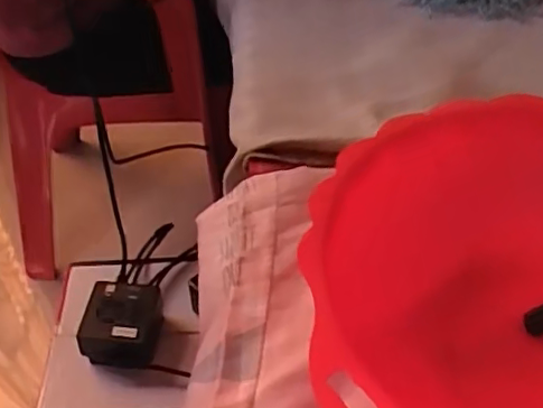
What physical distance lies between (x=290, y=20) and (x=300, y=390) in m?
0.36

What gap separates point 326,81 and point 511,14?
188 millimetres

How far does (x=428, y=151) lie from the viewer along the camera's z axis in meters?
0.37

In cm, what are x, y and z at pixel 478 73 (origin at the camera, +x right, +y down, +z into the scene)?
(16.8, -10.6, 53.9)

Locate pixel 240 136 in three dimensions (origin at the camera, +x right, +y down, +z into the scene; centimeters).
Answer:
(-2.4, -5.1, 50.1)

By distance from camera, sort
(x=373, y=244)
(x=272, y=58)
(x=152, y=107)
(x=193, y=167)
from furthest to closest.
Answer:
1. (x=193, y=167)
2. (x=152, y=107)
3. (x=272, y=58)
4. (x=373, y=244)

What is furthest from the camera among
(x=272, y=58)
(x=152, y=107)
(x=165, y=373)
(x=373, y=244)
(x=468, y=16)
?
(x=152, y=107)

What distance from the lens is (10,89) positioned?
876 mm

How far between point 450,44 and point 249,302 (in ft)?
1.03

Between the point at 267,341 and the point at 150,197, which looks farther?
the point at 150,197

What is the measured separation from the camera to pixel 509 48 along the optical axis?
1.871 ft

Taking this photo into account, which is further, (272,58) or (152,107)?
(152,107)

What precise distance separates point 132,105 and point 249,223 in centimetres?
48.2

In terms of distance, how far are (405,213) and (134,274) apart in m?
0.50

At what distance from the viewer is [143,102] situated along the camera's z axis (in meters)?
0.84

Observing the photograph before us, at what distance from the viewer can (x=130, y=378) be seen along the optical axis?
0.70 metres

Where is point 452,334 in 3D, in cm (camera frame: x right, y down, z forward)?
(9.5, 6.8, 34.8)

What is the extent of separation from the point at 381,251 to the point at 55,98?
23.86 inches

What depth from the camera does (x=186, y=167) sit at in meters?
1.16

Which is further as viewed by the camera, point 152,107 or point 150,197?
point 150,197

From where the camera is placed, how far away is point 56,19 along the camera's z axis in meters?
0.69

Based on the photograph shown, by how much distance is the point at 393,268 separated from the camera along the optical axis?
0.35 metres

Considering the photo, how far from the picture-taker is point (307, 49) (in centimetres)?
54.9
